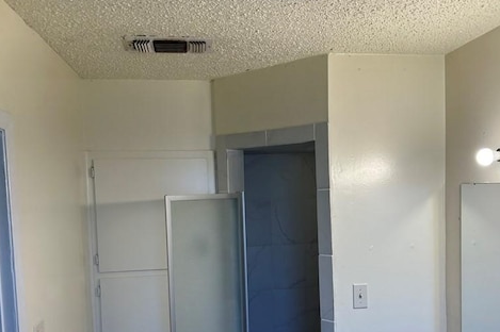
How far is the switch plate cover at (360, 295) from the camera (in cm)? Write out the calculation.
Edge pixels: (359, 283), (360, 309)
True size: about 12.8 cm
Size in pixels = sqrt((360 - 359)^2 + (309 - 283)^2) = 26 px
Focal length: about 460 px
Depth = focal length * true size / size in pixels = 460 * 12.8 / 26 = 226.5 cm
